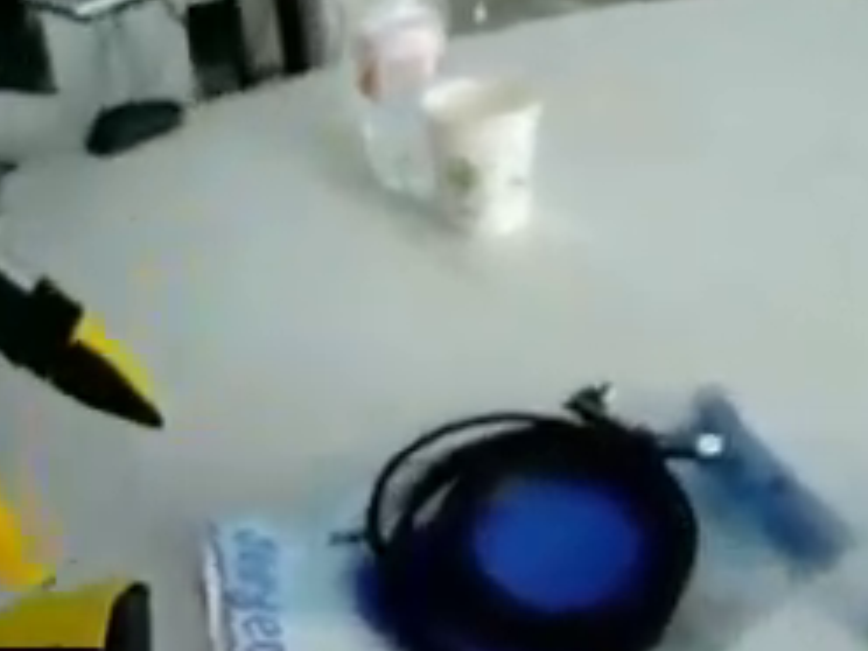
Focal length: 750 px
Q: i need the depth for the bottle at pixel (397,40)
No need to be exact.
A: about 45 cm
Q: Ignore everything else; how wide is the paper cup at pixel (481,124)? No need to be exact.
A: about 6 cm
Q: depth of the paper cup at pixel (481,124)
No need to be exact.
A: about 40 cm
